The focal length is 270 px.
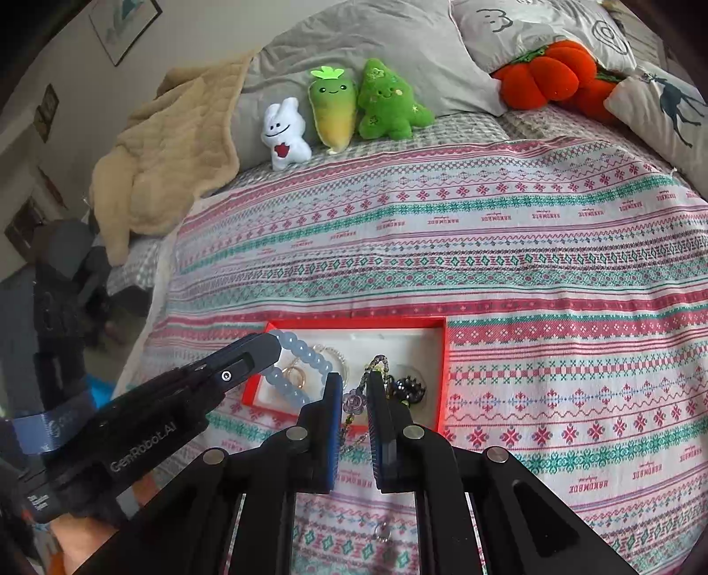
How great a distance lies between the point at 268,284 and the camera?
1.212 feet

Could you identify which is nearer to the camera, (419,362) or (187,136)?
(419,362)

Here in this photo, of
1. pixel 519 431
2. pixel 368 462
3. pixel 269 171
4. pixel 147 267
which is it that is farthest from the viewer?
pixel 147 267

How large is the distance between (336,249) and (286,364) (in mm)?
183

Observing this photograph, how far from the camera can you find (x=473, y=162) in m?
0.341

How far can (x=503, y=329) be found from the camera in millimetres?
236

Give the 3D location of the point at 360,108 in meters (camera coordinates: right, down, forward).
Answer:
(0.013, -0.463, 0.495)

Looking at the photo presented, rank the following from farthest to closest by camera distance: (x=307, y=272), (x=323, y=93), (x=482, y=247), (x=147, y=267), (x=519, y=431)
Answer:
(x=147, y=267) → (x=323, y=93) → (x=307, y=272) → (x=482, y=247) → (x=519, y=431)

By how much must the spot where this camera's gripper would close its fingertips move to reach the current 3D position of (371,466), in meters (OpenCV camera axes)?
(0.013, 0.100, 0.083)

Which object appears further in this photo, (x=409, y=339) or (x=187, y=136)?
(x=187, y=136)

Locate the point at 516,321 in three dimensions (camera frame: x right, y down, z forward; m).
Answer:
(0.156, 0.010, 0.231)

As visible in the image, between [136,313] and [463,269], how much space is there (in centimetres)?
164.0

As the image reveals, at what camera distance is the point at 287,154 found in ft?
1.860

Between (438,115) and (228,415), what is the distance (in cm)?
75.6

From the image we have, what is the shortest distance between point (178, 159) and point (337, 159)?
2.046 ft

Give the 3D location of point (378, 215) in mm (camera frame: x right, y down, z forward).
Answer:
(33, -136, 369)

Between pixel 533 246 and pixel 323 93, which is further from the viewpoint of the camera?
pixel 323 93

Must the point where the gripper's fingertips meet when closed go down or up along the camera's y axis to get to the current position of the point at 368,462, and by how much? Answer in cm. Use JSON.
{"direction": "down", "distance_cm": 9.7}

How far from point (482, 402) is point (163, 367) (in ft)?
1.506

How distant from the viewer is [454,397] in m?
0.224

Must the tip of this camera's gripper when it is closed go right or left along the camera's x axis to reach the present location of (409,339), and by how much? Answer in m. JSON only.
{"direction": "right", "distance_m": 0.045}

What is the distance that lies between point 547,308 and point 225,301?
1.422 ft

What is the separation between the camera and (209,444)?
0.268 m

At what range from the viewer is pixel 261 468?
62 millimetres

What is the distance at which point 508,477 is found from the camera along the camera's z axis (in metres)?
0.053

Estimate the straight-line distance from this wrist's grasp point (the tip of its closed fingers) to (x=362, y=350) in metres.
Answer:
0.115

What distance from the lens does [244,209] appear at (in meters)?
0.499
